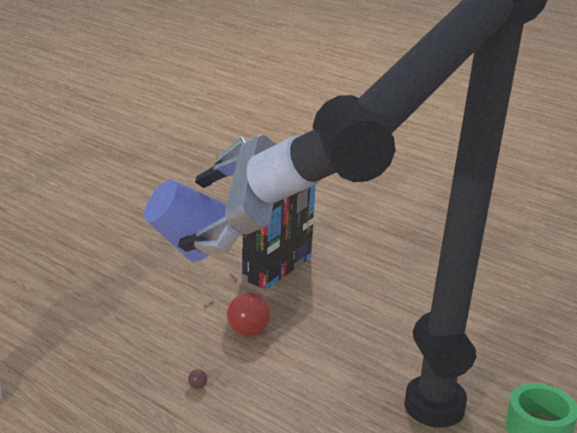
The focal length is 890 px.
Compared with the ball at (197, 379), is point (260, 131) closer to the camera?
A) No
B) Yes
Answer:
A)
Compared with the cup at (182, 214), is point (280, 219) closer to the camera?
A) No
B) Yes
Answer:
A)
Compared with point (418, 390), is point (455, 77) closer to the camera?
A) Yes
B) No
Answer:
B)
